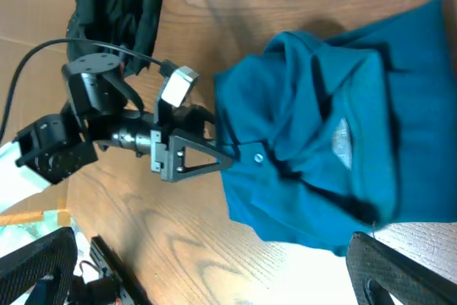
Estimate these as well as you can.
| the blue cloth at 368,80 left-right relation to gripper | right |
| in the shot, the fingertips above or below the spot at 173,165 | below |
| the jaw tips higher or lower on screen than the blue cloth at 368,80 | lower |
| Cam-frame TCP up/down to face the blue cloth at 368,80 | up |
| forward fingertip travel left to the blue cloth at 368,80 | 184 mm |
